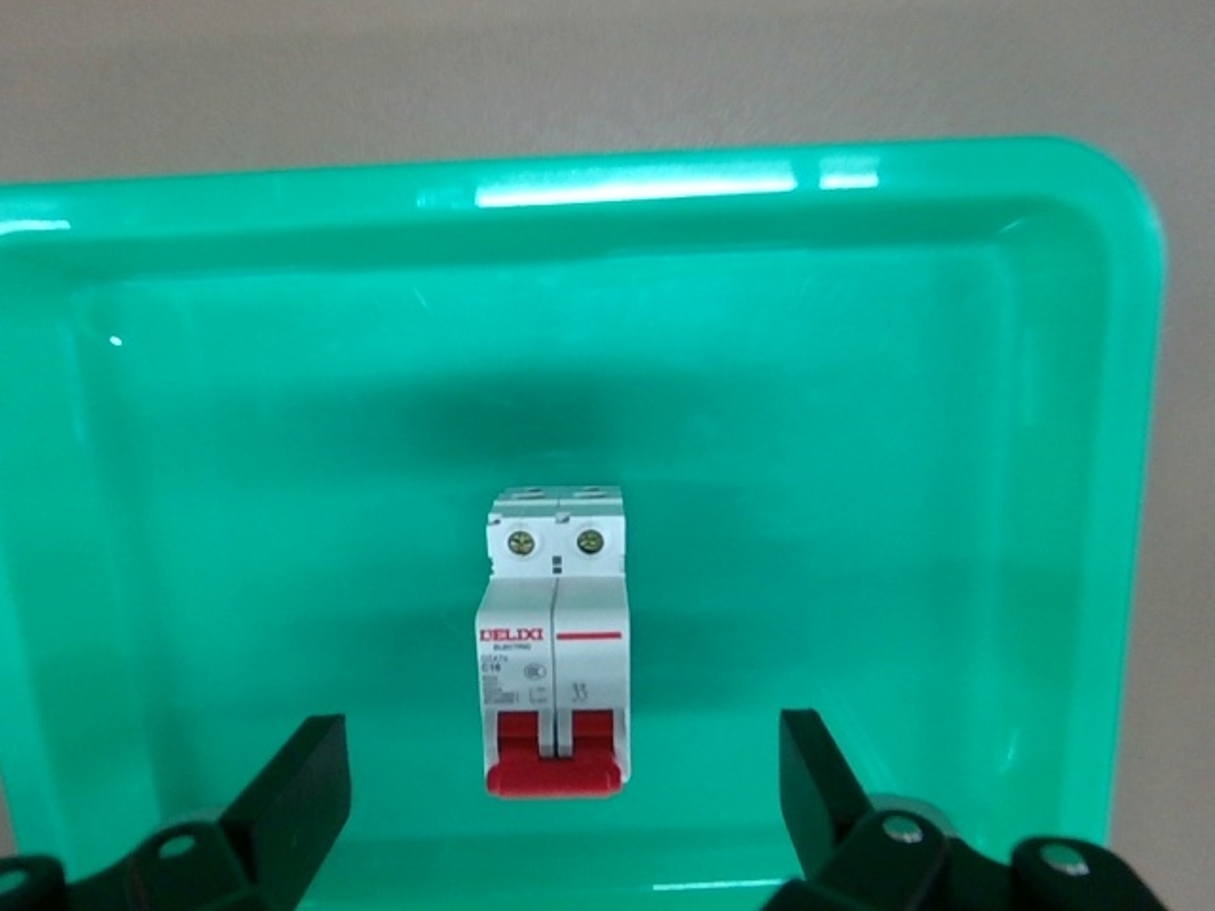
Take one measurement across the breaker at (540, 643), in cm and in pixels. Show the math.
Real size ≈ 3.5 cm
Opposite edges: (477, 645), (629, 641)
Apparent size = √((629 - 477)² + (645 - 641)²) = 152 px
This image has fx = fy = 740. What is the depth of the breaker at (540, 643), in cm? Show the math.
Distance from the camera = focal length × real size / apparent size = 740 × 3.5 / 152 = 17.0 cm
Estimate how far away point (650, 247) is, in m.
0.212
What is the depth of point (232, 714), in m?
0.244
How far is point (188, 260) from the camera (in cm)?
20.5
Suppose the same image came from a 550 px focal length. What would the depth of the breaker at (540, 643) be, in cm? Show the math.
Distance from the camera = focal length × real size / apparent size = 550 × 3.5 / 152 = 12.7 cm
